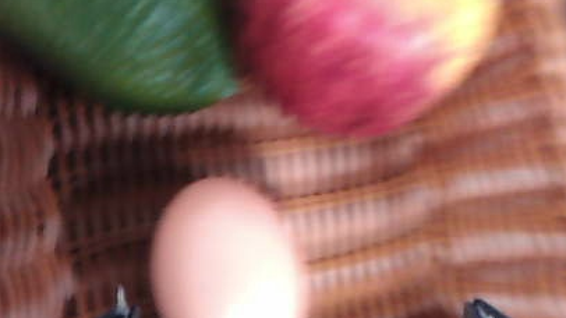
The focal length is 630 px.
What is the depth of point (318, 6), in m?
0.157
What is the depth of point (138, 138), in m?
0.212
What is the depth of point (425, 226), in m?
0.232
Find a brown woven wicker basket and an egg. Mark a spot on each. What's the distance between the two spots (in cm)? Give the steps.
Brown woven wicker basket: at (14, 197), depth ≈ 18.4 cm
Egg: at (227, 271), depth ≈ 17.5 cm
Offset in the image plane ≈ 6.6 cm
Depth offset = 18.4 - 17.5 = 0.9 cm
Straight-line distance = sqrt(offset in the image plane^2 + depth offset^2) = sqrt(6.6^2 + 0.9^2) = 6.7 cm
